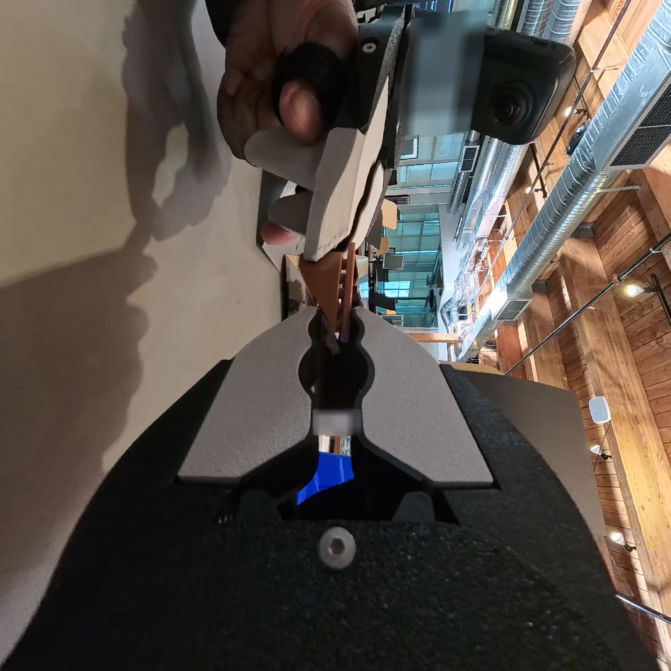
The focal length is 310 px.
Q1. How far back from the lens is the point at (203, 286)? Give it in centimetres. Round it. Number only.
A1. 20

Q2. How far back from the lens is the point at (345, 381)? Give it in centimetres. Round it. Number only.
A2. 58

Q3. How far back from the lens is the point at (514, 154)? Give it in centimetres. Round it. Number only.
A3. 476

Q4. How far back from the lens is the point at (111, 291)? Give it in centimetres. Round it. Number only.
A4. 14

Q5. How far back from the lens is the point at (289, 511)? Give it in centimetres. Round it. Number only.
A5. 24

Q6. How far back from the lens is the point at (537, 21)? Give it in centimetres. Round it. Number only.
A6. 383

